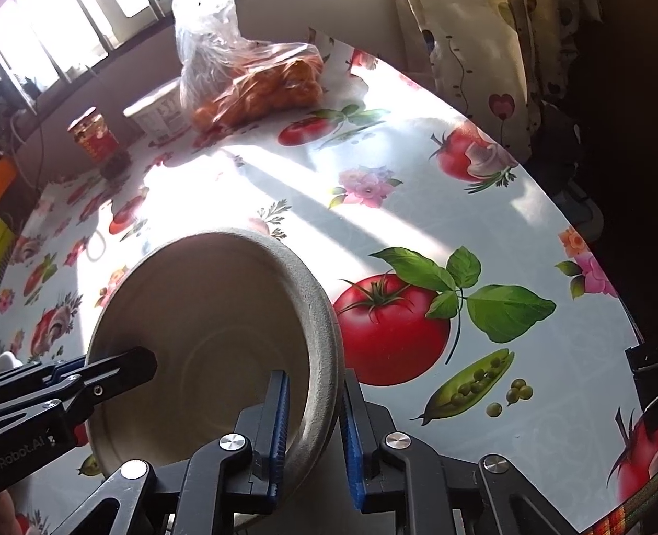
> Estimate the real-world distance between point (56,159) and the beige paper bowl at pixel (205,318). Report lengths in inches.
Looks like 32.5in.
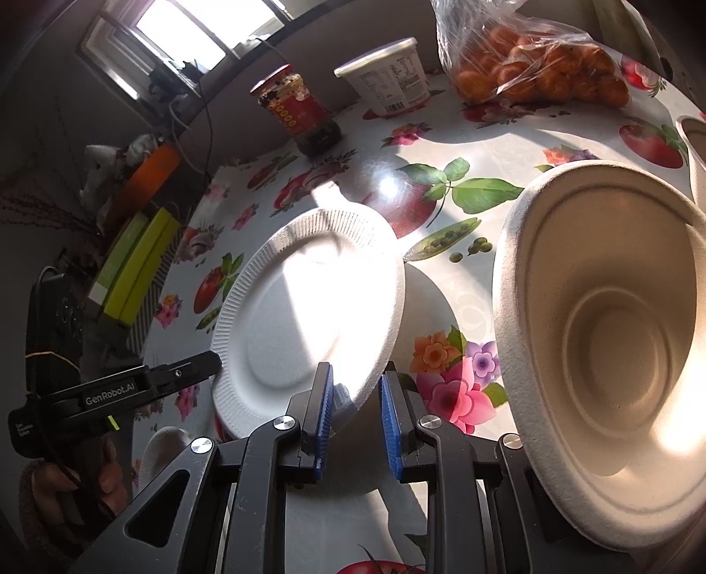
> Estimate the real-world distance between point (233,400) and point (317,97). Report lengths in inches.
Looks like 21.6in.
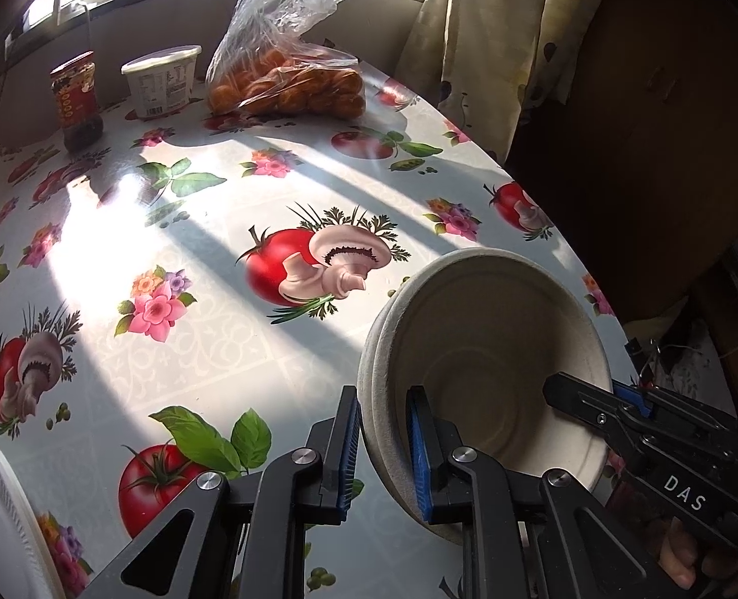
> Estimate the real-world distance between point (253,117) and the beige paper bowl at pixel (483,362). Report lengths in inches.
Looks like 14.4in.
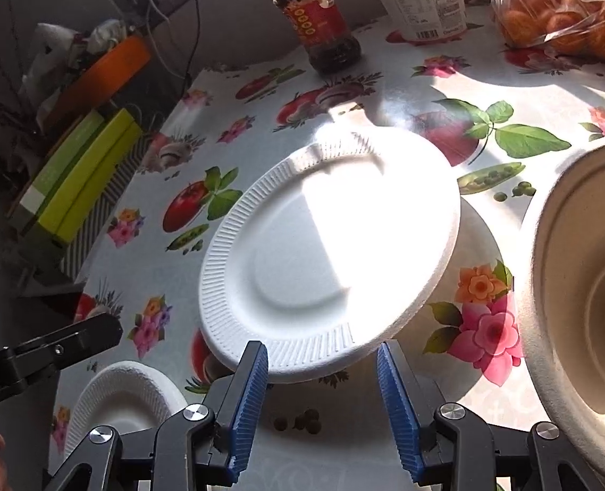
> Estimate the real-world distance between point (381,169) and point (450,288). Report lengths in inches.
Looks like 3.5in.
